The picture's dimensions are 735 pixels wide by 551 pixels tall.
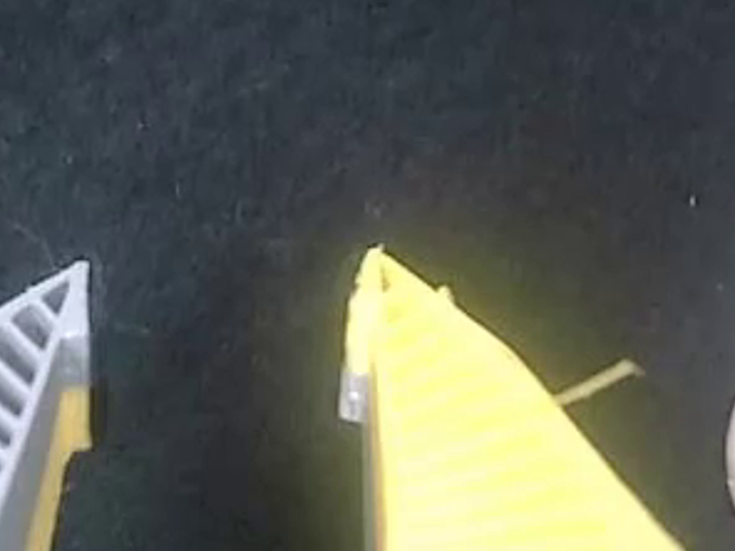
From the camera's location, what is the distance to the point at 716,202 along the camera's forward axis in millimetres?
194

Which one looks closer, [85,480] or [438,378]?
[438,378]

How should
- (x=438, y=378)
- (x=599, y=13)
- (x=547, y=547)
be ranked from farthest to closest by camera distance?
(x=599, y=13) → (x=438, y=378) → (x=547, y=547)

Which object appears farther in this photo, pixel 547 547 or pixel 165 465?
pixel 165 465

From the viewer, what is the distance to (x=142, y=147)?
170mm

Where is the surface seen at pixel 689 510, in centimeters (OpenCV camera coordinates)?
(4.8, 3.5, 18.7)

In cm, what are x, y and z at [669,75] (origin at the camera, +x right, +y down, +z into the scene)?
(5.0, -3.4, 19.4)

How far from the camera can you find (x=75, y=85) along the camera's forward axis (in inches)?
6.61

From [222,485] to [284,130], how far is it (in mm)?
54

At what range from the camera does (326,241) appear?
176 millimetres

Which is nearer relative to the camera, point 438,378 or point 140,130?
point 438,378

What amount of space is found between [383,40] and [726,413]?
79mm

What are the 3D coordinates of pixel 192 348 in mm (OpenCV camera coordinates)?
(-26, 11, 169)

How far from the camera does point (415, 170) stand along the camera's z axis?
0.594ft

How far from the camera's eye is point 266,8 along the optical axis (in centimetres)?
17.7

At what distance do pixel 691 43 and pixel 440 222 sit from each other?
55 millimetres

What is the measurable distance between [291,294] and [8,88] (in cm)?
5.4

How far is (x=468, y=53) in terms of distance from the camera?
0.608 ft

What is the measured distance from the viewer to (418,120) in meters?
0.182

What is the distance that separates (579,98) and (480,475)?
9.6cm

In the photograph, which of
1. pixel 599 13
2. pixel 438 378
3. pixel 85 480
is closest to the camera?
pixel 438 378

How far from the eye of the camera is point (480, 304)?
0.595 ft
